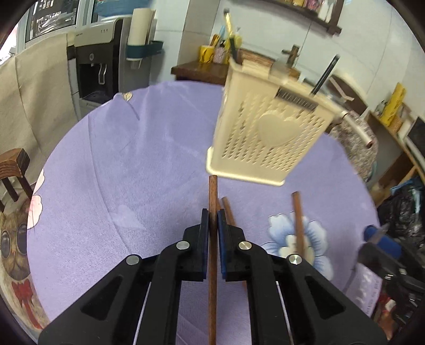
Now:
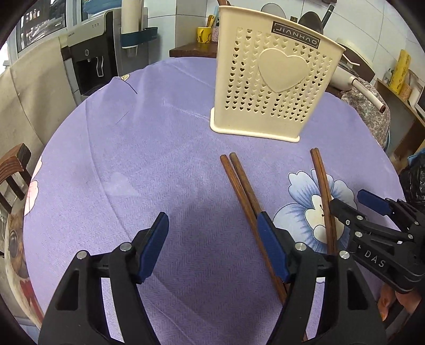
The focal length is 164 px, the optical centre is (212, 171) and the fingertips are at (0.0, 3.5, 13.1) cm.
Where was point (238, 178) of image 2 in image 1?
[227, 221]
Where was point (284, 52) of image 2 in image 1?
[283, 114]
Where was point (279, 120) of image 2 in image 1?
[267, 169]
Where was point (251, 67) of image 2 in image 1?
[251, 126]
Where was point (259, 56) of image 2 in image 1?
[259, 117]
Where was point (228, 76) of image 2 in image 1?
[229, 131]
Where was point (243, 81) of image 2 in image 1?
[242, 136]
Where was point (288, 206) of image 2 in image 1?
[266, 245]
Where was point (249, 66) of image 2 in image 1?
[249, 125]
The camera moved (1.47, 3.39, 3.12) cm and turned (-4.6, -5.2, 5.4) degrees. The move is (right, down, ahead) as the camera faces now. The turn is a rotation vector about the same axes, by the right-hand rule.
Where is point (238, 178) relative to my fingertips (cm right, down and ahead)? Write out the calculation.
Same point in image 1: (227, 221)
Lens distortion: small
Without the rotation = (227, 221) rotated by (4.6, 5.2, -5.4) degrees = (246, 205)
Parallax in y = 205 - 178 = 27 px
Pixels from centre = 205 - 171 = 34 px
Depth = (focal length * move down - pixels from centre * move ahead) / parallax = (164 * 3.39 - 34 * 3.12) / 27 = (555.96 - 106.08) / 27 = 449.88 / 27 = 16.7 cm
Right of the camera = (x - centre x) * depth / focal length = (238 - 212) * 16.7 / 164 = 2.6 cm
Down from the camera = (y - centre y) * depth / focal length = (178 - 171) * 16.7 / 164 = 0.7 cm
From the fingertips = (right, down, depth) - fingertips = (2.6, 0.7, 16.7) - (0.0, 3.5, 13.1) = (2.6, -2.8, 3.6) cm
Between the fingers? no
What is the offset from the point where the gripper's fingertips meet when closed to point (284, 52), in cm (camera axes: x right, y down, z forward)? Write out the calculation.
Same point in image 1: (283, 114)
Lens distortion: too large to triangulate
Depth ≈ 11.5 cm
Right of the camera ≈ 6.9 cm
Down from the camera ≈ -11.6 cm
From the fingertips = (right, down, depth) - fingertips = (6.9, -11.6, 11.5) - (0.0, 3.5, 13.1) = (6.9, -15.1, -1.6) cm
Between the fingers? no
